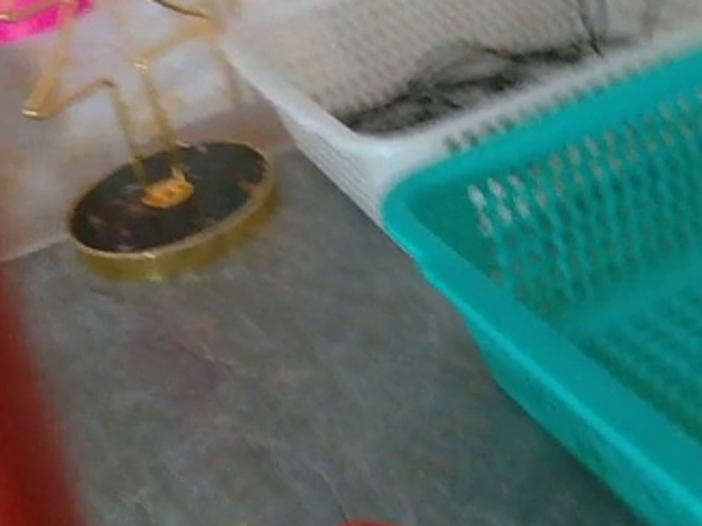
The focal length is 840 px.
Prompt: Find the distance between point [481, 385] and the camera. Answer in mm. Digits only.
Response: 419

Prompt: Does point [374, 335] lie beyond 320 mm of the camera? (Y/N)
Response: Y

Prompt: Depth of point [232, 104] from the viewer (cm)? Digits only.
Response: 71.5

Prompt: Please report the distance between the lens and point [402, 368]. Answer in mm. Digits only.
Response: 438

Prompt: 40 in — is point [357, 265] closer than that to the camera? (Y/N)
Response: Y

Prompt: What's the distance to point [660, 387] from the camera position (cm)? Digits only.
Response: 39.7

